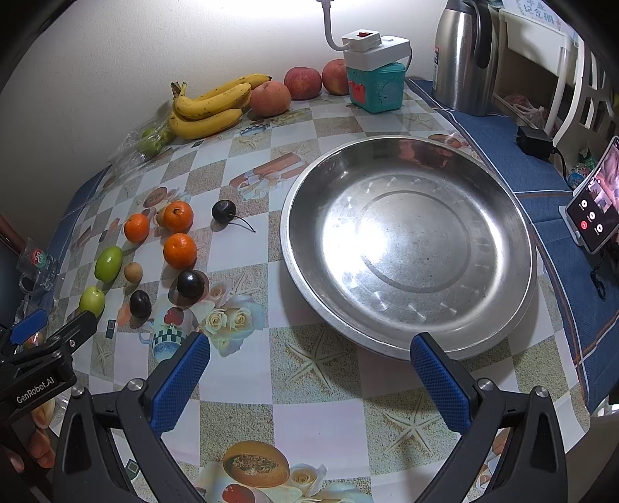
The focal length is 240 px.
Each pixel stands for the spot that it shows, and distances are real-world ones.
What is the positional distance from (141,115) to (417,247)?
68.5cm

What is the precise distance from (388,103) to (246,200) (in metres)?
0.280

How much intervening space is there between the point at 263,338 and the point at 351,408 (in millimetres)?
89

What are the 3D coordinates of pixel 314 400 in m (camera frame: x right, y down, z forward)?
(0.004, 0.098, 0.154)

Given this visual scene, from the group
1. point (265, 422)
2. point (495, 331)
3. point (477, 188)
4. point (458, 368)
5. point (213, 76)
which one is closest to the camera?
point (458, 368)

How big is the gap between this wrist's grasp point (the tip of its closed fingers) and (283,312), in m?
0.067

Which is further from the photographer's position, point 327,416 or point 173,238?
point 173,238

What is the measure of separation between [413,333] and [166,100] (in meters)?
0.670

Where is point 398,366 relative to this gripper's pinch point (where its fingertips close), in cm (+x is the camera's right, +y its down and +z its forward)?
(6.6, 3.8, 2.6)

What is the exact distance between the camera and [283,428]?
0.479 ft

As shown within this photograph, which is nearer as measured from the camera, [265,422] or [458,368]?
[458,368]

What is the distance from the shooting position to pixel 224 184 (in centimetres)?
28.4

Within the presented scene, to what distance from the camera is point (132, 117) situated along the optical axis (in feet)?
1.319

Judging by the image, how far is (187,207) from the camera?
0.247 metres

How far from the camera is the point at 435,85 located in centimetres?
31.6

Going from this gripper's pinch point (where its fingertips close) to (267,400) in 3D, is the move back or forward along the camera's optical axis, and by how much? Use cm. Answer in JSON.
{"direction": "forward", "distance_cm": 3.0}

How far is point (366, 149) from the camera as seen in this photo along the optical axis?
0.234 meters

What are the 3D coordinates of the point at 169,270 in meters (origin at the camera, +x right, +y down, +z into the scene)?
(-0.158, 0.005, 0.237)

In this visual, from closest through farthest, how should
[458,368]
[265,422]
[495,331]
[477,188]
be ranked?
[458,368]
[495,331]
[265,422]
[477,188]

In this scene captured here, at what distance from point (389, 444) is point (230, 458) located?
122mm

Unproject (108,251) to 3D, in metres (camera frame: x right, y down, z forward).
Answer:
(-0.273, -0.020, 0.238)

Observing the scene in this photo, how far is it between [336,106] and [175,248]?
1.142 ft

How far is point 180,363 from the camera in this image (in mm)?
78

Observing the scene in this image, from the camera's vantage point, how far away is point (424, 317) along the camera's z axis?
168mm

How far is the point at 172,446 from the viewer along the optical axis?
5.57 inches

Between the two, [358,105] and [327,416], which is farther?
[358,105]

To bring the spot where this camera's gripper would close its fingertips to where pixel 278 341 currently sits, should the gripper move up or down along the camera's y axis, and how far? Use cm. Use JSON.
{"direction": "down", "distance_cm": 2.4}
